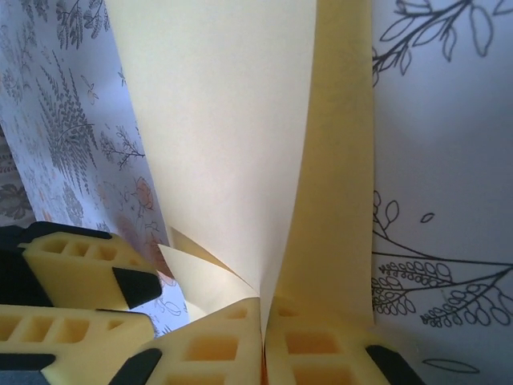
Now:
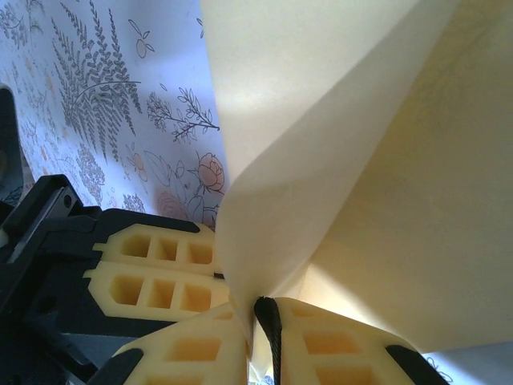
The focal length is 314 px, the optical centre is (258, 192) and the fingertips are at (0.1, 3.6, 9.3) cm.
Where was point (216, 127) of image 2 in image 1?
[141, 154]
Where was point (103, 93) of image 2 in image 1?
[73, 136]
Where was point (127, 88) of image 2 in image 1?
[87, 130]
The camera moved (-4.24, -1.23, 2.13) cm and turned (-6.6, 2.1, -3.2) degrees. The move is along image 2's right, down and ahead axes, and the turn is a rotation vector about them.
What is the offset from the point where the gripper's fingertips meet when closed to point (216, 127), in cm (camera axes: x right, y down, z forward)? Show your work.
Match in image 1: (141, 154)
Lens distortion: small
With the camera's turn undone = (141, 154) rotated by (6.6, -2.1, 3.2) degrees = (128, 109)
Parallax in x = 128 - 216 = -88 px
Pixels from centre = 128 - 258 = -130 px
Depth = (focal length * move right - pixels from centre * move ahead) / parallax = (314 * (-4.24) - (-130) * 2.13) / (-88) = (-1331.36 - (-276.9)) / (-88) = -1054.46 / (-88) = 12.0 cm
Right of the camera = (x - centre x) * depth / focal length = (216 - 258) * 12.0 / 314 = -1.6 cm
Down from the camera = (y - centre y) * depth / focal length = (127 - 192) * 12.0 / 314 = -2.5 cm
Offset = (right, down, depth) - fingertips = (-1.6, -2.5, 12.0) - (0.1, 3.6, 9.3) = (-1.7, -6.1, 2.7) cm
Between the fingers? no
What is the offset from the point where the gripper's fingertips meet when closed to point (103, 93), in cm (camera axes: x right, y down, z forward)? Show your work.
Match in image 1: (73, 136)
Lens distortion: small
With the camera's turn undone = (73, 136) rotated by (6.6, -2.1, 3.2) degrees = (56, 85)
Parallax in x = 56 - 103 = -47 px
Pixels from centre = 56 - 258 = -202 px
Depth = (focal length * move right - pixels from centre * move ahead) / parallax = (314 * (-4.24) - (-202) * 2.13) / (-47) = (-1331.36 - (-430.26)) / (-47) = -901.1 / (-47) = 19.2 cm
Right of the camera = (x - centre x) * depth / focal length = (103 - 258) * 19.2 / 314 = -9.5 cm
Down from the camera = (y - centre y) * depth / focal length = (93 - 192) * 19.2 / 314 = -6.1 cm
Offset = (right, down, depth) - fingertips = (-9.5, -6.1, 19.2) - (0.1, 3.6, 9.3) = (-9.6, -9.7, 9.9) cm
Between the fingers? no
